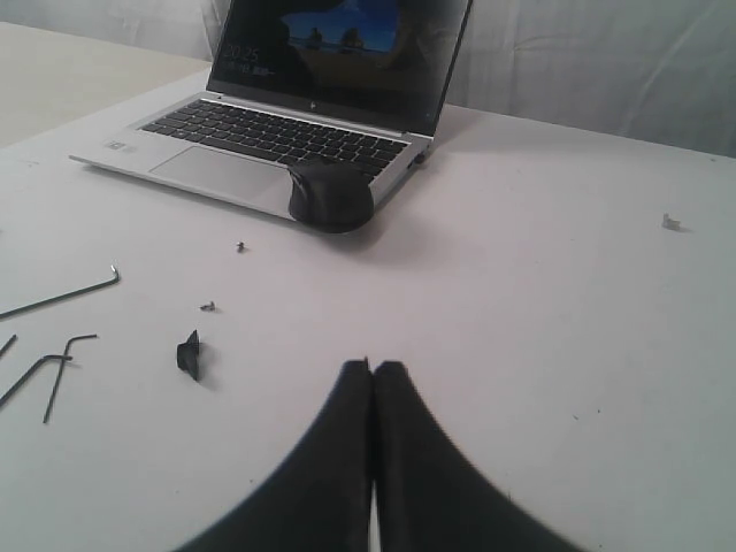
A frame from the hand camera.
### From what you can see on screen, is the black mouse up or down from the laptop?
down

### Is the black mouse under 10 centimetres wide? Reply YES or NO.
YES

